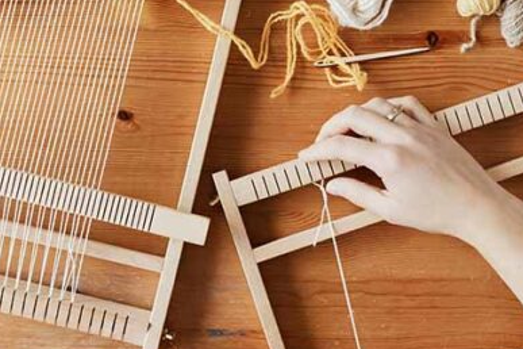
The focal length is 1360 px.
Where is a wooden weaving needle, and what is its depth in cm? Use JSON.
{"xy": [370, 56], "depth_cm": 119.9}
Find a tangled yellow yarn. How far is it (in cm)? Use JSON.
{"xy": [296, 18], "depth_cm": 120.3}
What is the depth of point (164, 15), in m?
1.20
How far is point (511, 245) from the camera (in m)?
1.11
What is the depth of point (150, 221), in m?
1.13
